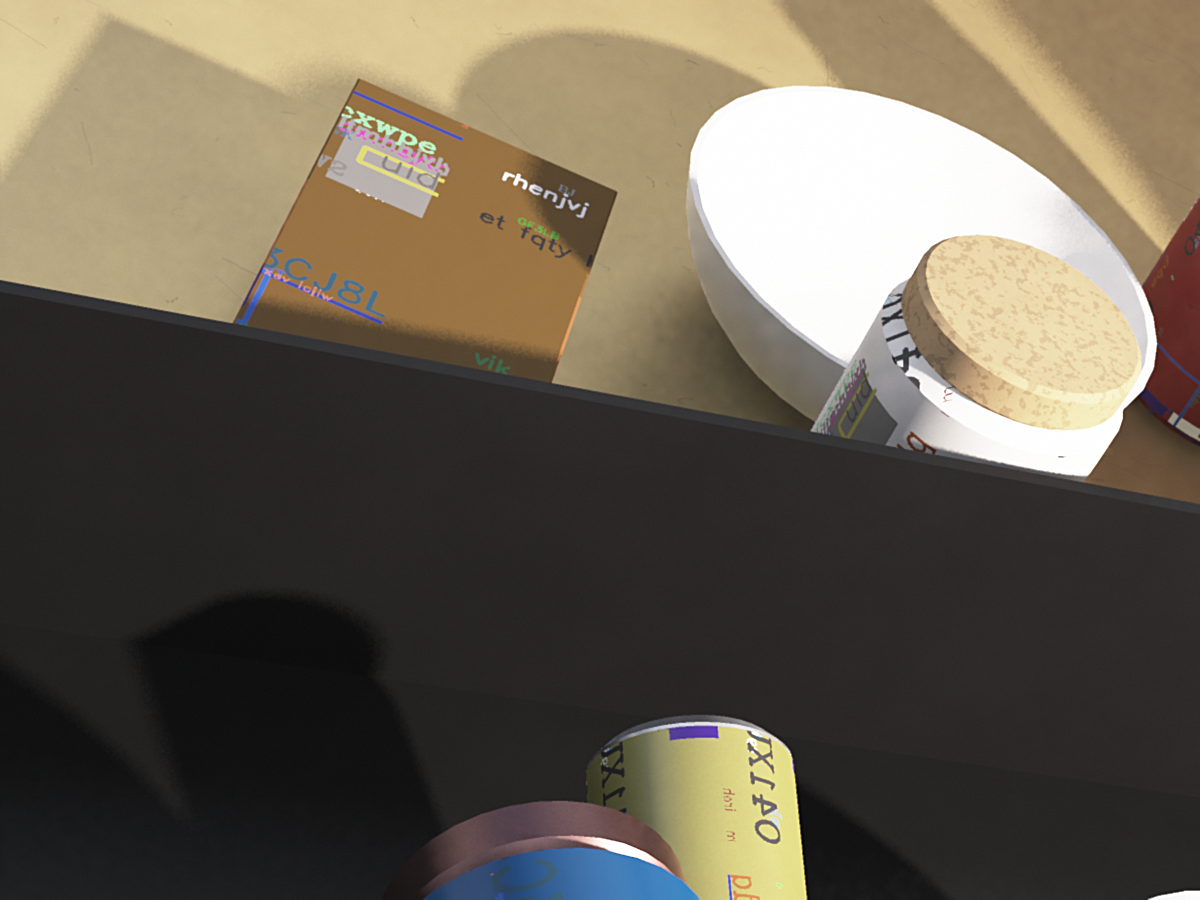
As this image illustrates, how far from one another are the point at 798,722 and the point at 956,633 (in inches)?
2.23

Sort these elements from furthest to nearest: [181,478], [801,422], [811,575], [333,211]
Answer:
[801,422]
[333,211]
[811,575]
[181,478]

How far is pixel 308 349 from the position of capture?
2.429 ft

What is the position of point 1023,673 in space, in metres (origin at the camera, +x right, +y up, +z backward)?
(0.128, -0.068, -0.872)

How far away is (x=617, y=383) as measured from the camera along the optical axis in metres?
0.978

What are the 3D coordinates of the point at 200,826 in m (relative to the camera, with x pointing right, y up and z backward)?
(-0.106, -0.100, -0.768)

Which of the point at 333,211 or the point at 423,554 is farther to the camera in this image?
the point at 333,211

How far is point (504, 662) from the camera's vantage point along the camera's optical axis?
835 mm

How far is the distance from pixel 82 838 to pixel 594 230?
0.930 feet

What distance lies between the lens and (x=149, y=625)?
2.635 feet

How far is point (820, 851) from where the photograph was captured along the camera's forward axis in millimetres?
847

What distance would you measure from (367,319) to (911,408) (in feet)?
0.534

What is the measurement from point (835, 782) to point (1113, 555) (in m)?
0.109

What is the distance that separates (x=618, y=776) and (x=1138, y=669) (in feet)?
0.751

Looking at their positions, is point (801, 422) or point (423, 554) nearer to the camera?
point (423, 554)

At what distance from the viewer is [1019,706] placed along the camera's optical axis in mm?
883

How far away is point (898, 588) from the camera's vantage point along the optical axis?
0.837m

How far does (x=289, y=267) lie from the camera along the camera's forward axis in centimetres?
86.1

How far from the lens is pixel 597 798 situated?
0.720m

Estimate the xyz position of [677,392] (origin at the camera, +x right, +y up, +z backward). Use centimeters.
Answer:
(2.7, 2.0, -98.7)

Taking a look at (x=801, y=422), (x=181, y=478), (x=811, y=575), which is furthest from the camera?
(x=801, y=422)

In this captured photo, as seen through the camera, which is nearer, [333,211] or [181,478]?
[181,478]

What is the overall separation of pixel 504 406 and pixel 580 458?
3.0 centimetres
